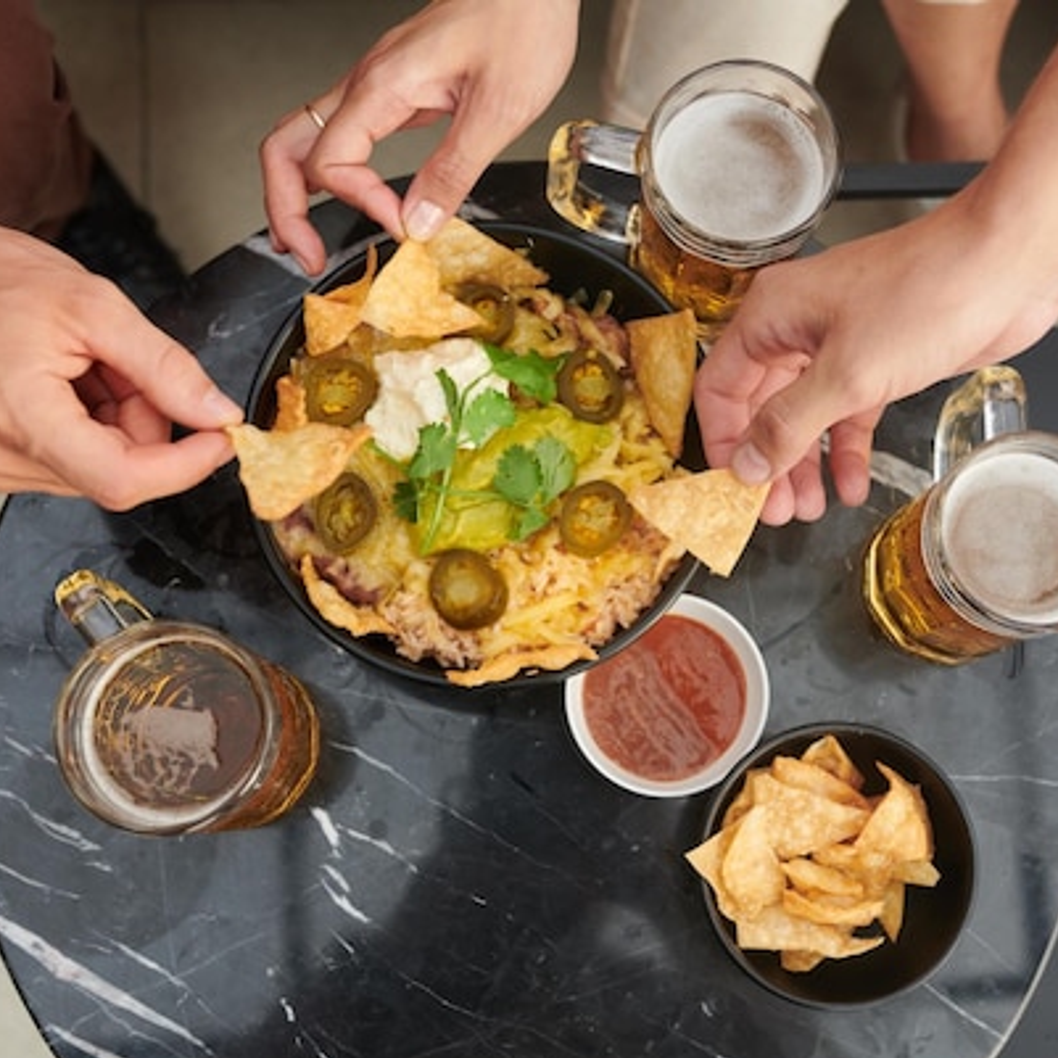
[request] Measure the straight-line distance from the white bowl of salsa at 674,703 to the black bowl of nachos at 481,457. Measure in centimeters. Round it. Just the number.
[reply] 17
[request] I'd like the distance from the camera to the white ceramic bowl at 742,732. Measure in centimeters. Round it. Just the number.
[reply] 94
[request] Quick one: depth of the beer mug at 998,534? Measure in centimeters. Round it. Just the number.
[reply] 94
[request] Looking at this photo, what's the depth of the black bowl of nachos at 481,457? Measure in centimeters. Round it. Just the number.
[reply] 90
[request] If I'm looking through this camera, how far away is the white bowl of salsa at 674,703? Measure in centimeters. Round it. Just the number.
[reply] 96
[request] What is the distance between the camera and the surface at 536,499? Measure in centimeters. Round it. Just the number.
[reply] 90
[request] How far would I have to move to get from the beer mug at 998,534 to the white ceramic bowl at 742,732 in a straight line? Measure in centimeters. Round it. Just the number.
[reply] 16
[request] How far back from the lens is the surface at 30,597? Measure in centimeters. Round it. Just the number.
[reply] 97
